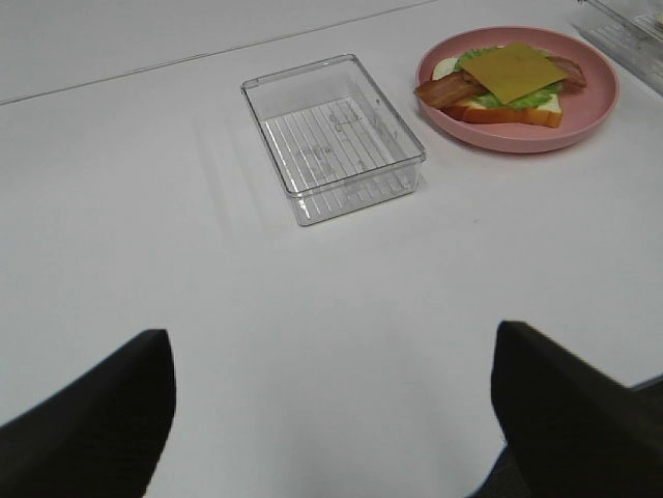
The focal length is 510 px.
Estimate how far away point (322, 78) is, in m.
0.580
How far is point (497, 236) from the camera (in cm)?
45.2
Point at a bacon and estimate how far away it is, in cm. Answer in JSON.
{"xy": [442, 92], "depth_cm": 53.6}
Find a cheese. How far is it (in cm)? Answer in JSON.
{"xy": [516, 70], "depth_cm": 55.1}
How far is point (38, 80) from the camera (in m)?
0.671
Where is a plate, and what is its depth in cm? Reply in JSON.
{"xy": [585, 108], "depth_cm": 54.7}
